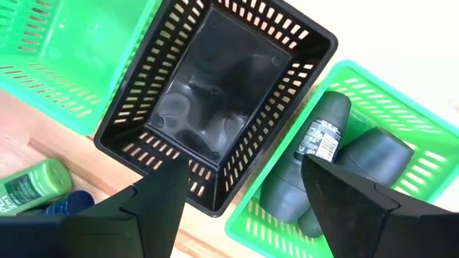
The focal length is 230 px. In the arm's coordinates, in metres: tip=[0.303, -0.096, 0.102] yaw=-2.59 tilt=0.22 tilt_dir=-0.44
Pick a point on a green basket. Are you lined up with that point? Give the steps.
Green basket: at (352, 107)
Going straight down, the gripper lands at: (252, 132)
Gap right in the picture ≈ 0.087 m
Gap up in the picture ≈ 0.019 m
Picture right, in the arm's axes = (cos(yaw), sin(yaw)) = (cos(-2.59), sin(-2.59)) = (-0.852, -0.524)
Picture up, in the arm's axes = (-sin(yaw), cos(yaw)) = (0.524, -0.852)
Move = gap right × picture right + gap up × picture up = 0.087 × (-0.852, -0.524) + 0.019 × (0.524, -0.852) = (-0.064, -0.062) m
Goal = tip + move = (0.303, -0.096) + (-0.064, -0.062) = (0.239, -0.158) m
Length of the move = √((-0.064)² + (-0.062)²) = 0.089 m
Lined up (within 0.02 m)? 0.089 ≥ 0.02, so no
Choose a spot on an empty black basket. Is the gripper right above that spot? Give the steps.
Empty black basket: at (214, 100)
Going straight down, the gripper lands at: (252, 132)
Gap right in the picture ≈ -0.035 m
Gap up in the picture ≈ 0.024 m
Picture right, in the arm's axes = (cos(yaw), sin(yaw)) = (cos(-2.59), sin(-2.59)) = (-0.852, -0.524)
Picture up, in the arm's axes = (-sin(yaw), cos(yaw)) = (0.524, -0.852)
Move = gap right × picture right + gap up × picture up = -0.035 × (-0.852, -0.524) + 0.024 × (0.524, -0.852) = (0.042, -0.002) m
Goal = tip + move = (0.303, -0.096) + (0.042, -0.002) = (0.345, -0.098) m
Length of the move = √(0.042² + (-0.002)²) = 0.042 m
Lined up (within 0.02 m)? 0.042 ≥ 0.02, so no
